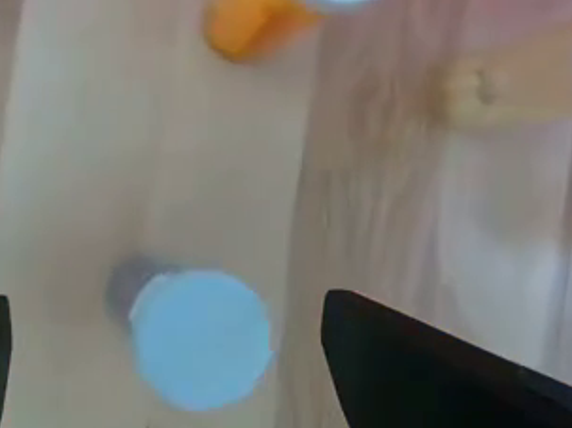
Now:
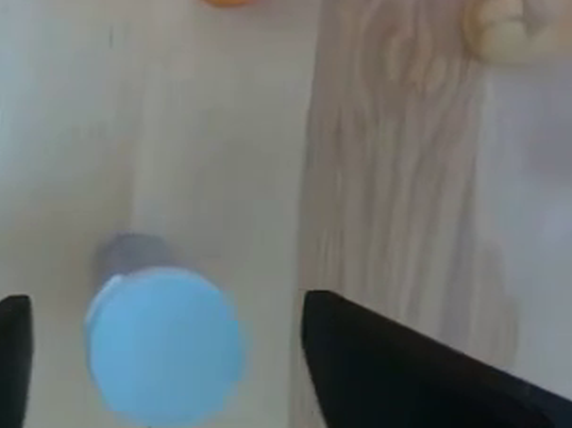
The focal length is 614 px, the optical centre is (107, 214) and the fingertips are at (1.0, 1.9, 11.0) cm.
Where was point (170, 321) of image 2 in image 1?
[208, 314]
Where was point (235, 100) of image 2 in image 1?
[239, 144]
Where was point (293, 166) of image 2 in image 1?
[286, 206]
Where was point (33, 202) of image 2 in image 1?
[55, 221]
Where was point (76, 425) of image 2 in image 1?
out of view
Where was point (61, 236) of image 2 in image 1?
[78, 254]
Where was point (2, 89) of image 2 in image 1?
[36, 118]
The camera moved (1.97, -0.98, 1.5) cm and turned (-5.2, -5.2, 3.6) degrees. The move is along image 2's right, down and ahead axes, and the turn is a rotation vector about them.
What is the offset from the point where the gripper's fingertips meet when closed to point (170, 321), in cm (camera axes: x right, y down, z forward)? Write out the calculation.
In image 1: (208, 314)
Lens distortion: small
Without the rotation = (208, 314) rotated by (5.2, 5.2, -3.6) degrees = (269, 251)
Disparity in x = 269 - 170 = 99 px
Pixels from centre = 269 - 107 = 162 px
Depth = (focal length × move right - pixels from centre × move ahead) / disparity = (614 × 1.97 - 162 × 1.5) / 99 = (1209.58 - 243) / 99 = 966.58 / 99 = 9.8 cm
Right of the camera = (x - centre x) × depth / focal length = (170 - 107) × 9.8 / 614 = 1.0 cm
Down from the camera = (y - centre y) × depth / focal length = (321 - 214) × 9.8 / 614 = 1.7 cm
Offset = (right, down, depth) - fingertips = (1.0, 1.7, 9.8) - (1.0, 1.9, 11.0) = (0.0, -0.2, -1.2) cm
Between the fingers? yes
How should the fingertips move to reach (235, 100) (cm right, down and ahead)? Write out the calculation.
In image 1: (239, 144)
Lens distortion: small
Without the rotation = (239, 144) rotated by (5.2, 5.2, -3.6) degrees = (294, 74)
Disparity in x = 294 - 235 = 59 px
Pixels from centre = 294 - 107 = 187 px
Depth = (focal length × move right - pixels from centre × move ahead) / disparity = (614 × 1.97 - 187 × 1.5) / 59 = (1209.58 - 280.5) / 59 = 929.08 / 59 = 15.7 cm
Right of the camera = (x - centre x) × depth / focal length = (235 - 107) × 15.7 / 614 = 3.3 cm
Down from the camera = (y - centre y) × depth / focal length = (100 - 214) × 15.7 / 614 = -2.9 cm
Offset = (right, down, depth) - fingertips = (3.3, -2.9, 15.7) - (1.0, 1.9, 11.0) = (2.3, -4.8, 4.7) cm
Between the fingers? no
